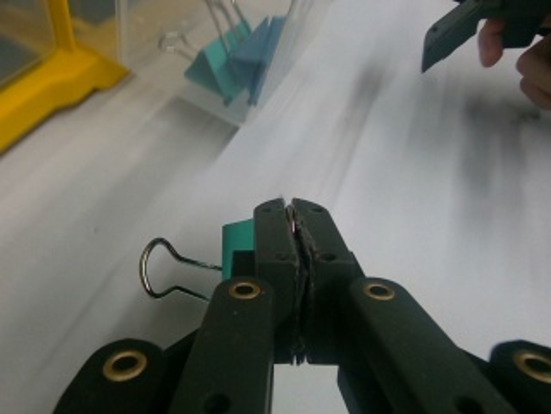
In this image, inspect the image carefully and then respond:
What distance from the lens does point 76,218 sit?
15.4cm

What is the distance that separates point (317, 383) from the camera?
142mm

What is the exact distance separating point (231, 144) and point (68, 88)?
0.083 meters

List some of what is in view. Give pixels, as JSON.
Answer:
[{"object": "teal binder clip", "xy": [236, 244]}]

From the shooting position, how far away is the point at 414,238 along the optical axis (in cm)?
19.7

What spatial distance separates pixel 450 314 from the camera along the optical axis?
0.576ft

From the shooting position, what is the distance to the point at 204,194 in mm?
179

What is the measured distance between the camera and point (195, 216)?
17.0cm

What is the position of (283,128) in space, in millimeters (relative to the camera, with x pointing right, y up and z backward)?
(4, 46, -220)

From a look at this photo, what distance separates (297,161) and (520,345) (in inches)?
6.16

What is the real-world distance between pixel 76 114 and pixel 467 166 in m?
0.231

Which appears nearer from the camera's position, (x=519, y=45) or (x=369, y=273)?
(x=369, y=273)

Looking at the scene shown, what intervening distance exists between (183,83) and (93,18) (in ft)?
0.153

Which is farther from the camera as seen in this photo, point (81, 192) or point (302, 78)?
point (302, 78)

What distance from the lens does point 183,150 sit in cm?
19.0

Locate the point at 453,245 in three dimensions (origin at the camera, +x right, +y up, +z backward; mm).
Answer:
(93, -20, -201)

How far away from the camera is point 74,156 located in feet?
0.562

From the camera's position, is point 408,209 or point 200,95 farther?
point 408,209
